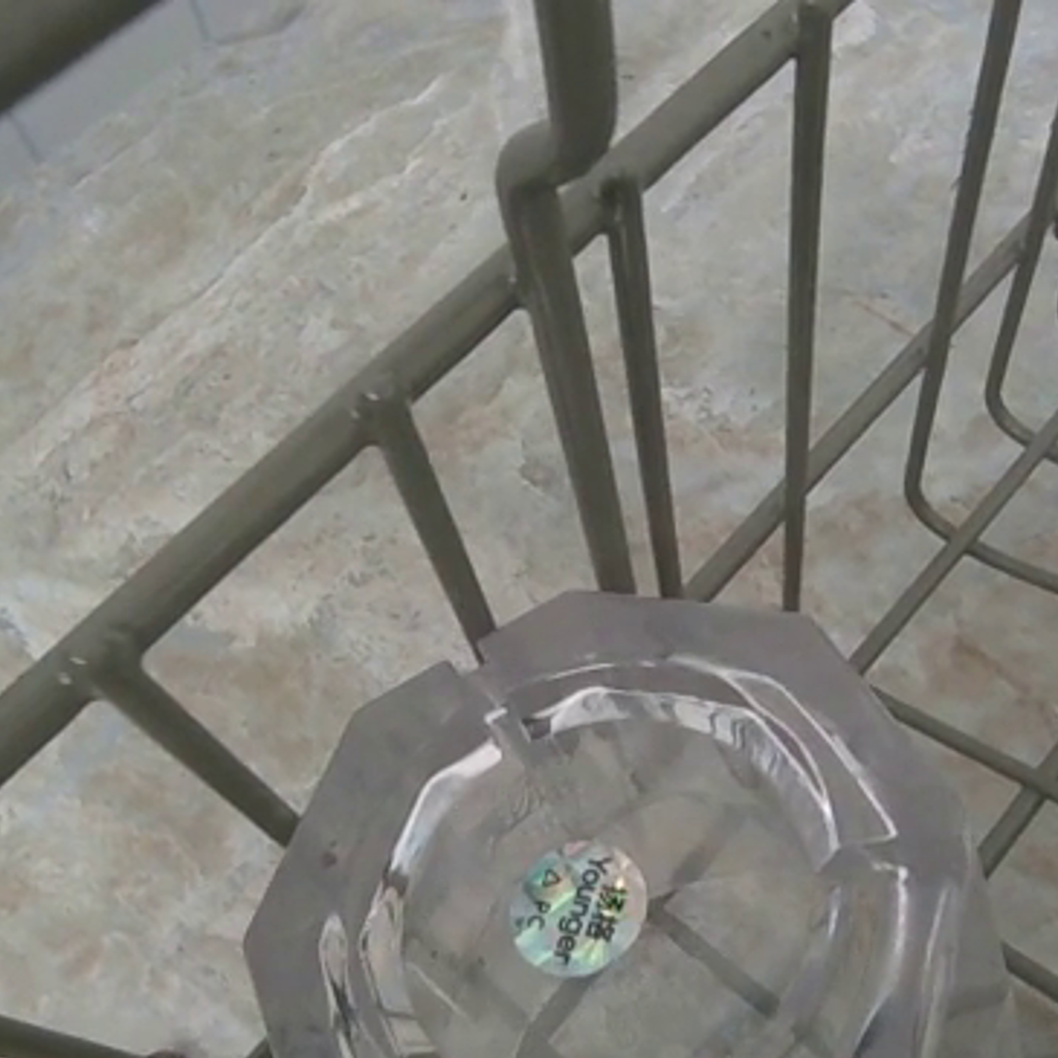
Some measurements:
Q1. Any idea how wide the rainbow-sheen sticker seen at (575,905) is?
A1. Maybe 1.3 centimetres.

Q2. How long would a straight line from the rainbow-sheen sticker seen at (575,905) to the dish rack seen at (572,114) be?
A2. I get 6.5 centimetres.

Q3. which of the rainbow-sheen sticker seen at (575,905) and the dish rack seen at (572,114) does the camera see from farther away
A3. My answer is the rainbow-sheen sticker.

